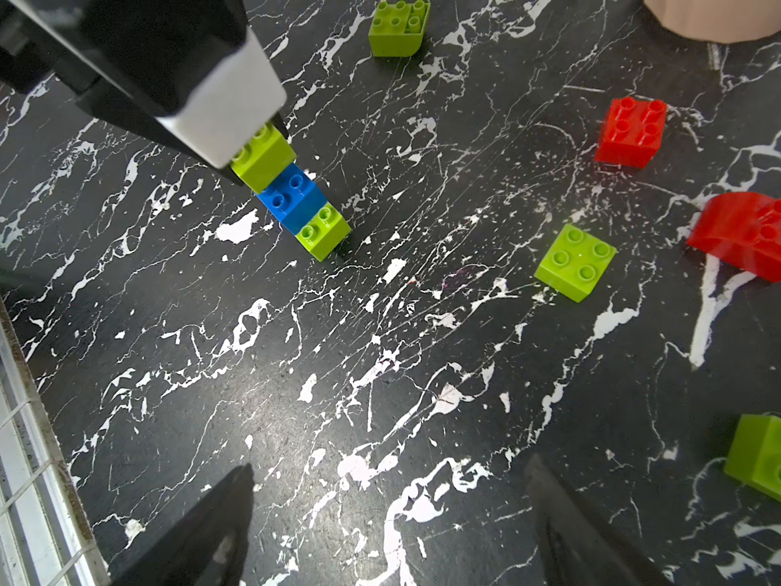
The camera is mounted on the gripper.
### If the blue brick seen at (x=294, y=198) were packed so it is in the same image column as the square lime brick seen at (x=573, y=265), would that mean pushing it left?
No

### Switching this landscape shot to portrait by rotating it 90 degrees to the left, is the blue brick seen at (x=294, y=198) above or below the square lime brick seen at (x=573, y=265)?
Below

